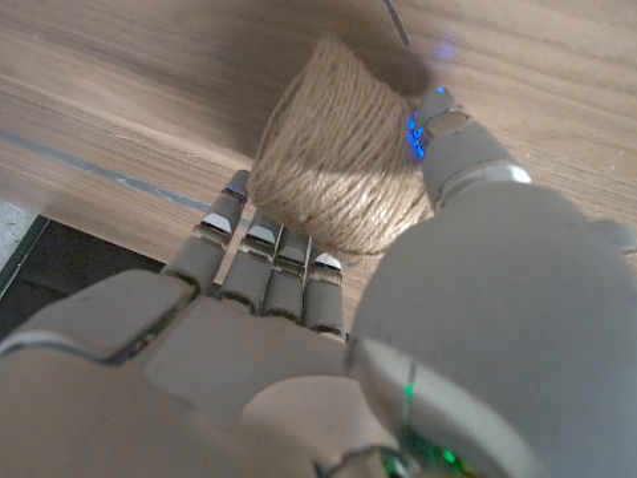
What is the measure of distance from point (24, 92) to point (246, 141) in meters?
0.195

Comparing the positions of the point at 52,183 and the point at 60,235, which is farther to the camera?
the point at 60,235

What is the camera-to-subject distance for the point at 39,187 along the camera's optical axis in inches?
15.62

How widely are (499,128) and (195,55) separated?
0.153 m

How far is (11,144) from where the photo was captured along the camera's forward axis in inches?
12.19

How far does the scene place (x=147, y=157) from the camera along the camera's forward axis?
0.813 feet

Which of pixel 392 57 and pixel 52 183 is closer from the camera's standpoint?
pixel 392 57

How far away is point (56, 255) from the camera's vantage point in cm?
53.1

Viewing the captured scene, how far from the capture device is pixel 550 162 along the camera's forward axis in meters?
0.148

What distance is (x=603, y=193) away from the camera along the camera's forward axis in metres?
0.152

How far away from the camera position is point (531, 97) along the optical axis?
12.7 centimetres

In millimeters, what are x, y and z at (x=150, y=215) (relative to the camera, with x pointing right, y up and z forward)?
(-209, 26, 354)

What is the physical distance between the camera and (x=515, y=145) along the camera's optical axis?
0.145 meters

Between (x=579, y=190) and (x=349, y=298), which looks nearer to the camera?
(x=579, y=190)

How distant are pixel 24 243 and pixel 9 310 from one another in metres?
0.120

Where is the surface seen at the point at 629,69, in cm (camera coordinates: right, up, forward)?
(10.7, 5.4, 11.1)

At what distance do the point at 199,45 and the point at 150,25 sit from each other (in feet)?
0.087
